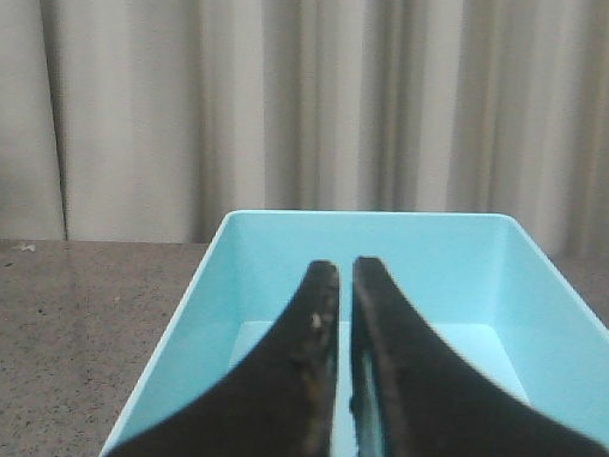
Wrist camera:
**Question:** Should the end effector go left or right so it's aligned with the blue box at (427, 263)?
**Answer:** right

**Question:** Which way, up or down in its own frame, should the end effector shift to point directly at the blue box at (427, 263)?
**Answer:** down

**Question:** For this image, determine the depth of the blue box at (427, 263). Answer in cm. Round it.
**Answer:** roughly 50 centimeters

